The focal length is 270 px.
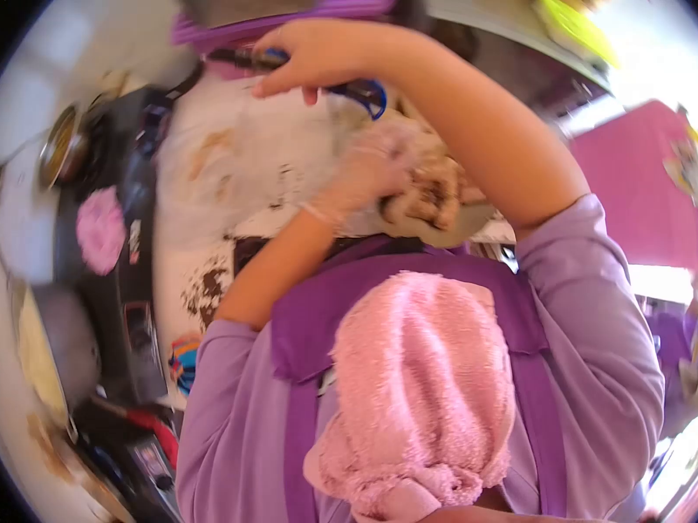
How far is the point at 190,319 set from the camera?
49.5 cm

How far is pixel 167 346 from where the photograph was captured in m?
0.514

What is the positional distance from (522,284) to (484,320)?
0.300 ft

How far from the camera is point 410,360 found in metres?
0.131

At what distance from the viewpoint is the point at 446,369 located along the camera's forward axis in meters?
0.116

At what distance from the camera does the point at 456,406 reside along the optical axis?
0.332 feet

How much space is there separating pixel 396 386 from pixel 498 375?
57 millimetres

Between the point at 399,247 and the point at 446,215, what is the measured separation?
0.151m

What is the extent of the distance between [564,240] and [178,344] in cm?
64.2

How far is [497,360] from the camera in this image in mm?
121

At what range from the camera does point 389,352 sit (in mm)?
111

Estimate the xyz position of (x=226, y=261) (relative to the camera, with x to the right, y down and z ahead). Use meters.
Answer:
(-0.242, -0.002, 0.490)

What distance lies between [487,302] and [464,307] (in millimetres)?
41

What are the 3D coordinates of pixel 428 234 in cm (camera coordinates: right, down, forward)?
(13.6, -4.7, 44.4)

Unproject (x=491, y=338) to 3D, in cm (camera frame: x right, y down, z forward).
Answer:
(7.8, 4.3, 12.8)

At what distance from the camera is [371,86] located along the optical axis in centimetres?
19.9

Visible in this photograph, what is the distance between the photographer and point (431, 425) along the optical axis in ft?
0.331
